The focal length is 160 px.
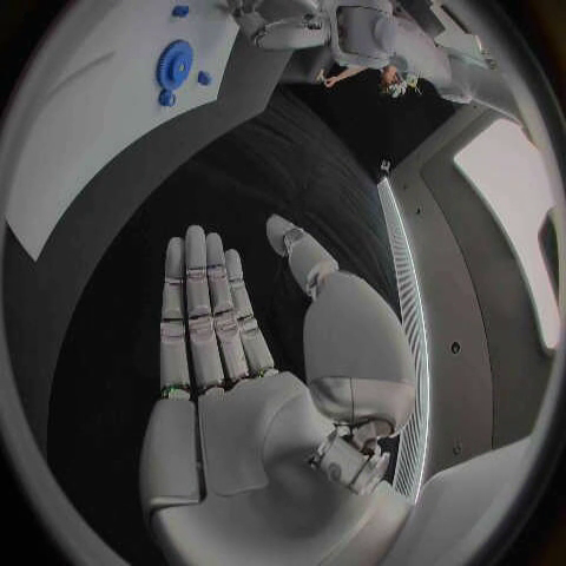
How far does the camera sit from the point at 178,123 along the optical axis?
202 mm

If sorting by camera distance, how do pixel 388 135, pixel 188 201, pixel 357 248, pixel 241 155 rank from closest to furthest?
pixel 188 201 → pixel 241 155 → pixel 357 248 → pixel 388 135

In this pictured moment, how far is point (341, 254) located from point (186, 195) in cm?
95.1

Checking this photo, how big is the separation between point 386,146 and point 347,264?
276.8 cm

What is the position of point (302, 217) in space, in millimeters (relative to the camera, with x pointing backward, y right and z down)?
(-931, 144, -319)

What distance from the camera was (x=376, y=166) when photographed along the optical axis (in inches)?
98.74

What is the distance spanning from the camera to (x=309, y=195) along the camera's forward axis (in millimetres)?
1052

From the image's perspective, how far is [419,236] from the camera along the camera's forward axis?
151.8 cm

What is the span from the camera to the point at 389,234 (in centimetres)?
183.1

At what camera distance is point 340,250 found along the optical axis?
1.034 metres

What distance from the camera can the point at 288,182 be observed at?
97.6 cm

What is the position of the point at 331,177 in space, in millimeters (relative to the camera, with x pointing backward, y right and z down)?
(-1371, 517, -823)

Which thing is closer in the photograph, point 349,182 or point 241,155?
point 241,155

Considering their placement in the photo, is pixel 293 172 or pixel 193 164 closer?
pixel 193 164

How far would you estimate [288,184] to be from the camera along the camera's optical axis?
96.6cm

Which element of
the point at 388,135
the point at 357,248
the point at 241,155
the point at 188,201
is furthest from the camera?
the point at 388,135

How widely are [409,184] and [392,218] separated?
72.4cm

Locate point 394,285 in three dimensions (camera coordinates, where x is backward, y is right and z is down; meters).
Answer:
(-1.407, 1.209, 0.025)

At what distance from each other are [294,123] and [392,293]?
1.757m

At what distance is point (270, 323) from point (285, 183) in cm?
73.5

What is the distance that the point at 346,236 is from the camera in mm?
1141

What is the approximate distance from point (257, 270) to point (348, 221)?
97.7cm

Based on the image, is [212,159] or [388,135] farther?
[388,135]
